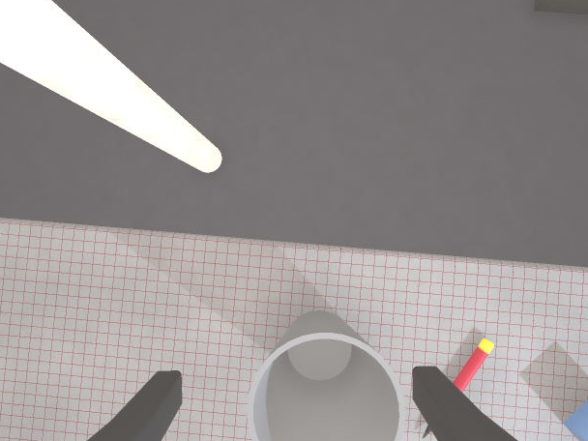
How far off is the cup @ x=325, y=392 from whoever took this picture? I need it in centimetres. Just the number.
25
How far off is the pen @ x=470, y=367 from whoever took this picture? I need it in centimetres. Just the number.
26
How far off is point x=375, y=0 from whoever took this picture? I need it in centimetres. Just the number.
114
